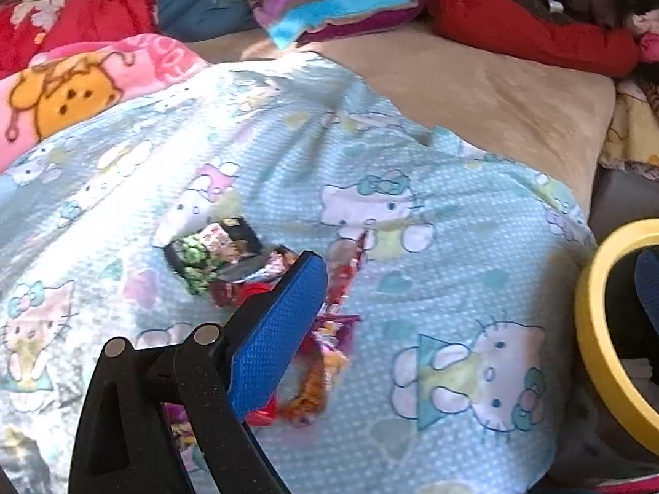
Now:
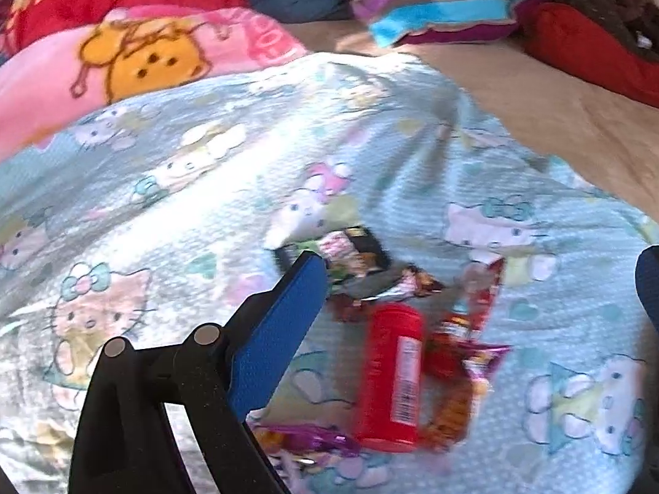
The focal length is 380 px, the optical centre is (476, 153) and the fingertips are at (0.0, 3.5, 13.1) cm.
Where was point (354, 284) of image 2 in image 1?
[228, 270]
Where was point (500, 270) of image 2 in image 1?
[363, 243]
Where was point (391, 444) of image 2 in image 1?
[253, 416]
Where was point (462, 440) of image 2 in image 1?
[322, 414]
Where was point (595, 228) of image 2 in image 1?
[479, 193]
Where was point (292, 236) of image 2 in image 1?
[179, 233]
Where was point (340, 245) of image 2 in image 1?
[218, 236]
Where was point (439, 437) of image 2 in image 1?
[300, 411]
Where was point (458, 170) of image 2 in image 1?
[338, 153]
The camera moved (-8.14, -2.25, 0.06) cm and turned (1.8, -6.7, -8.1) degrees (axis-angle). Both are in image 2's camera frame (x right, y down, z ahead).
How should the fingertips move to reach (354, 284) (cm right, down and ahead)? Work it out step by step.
Same point in image 1: (228, 270)
Lens distortion: too large to triangulate
Estimated depth ≈ 24.3 cm
Right of the camera ≈ -8.5 cm
Down from the camera ≈ 9.1 cm
Offset = (right, down, depth) - fingertips = (-8.5, 9.1, 24.3) - (0.0, 3.5, 13.1) = (-8.5, 5.6, 11.2) cm
Would closing now pinch that exact spot? no
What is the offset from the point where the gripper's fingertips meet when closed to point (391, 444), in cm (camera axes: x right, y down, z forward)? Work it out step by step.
Same point in image 1: (253, 416)
Lens distortion: too large to triangulate
Estimated depth ≈ 15.0 cm
Right of the camera ≈ -4.4 cm
Down from the camera ≈ 15.1 cm
Offset = (right, down, depth) - fingertips = (-4.4, 15.1, 15.0) - (0.0, 3.5, 13.1) = (-4.4, 11.6, 1.9) cm
Would closing now pinch that exact spot? no
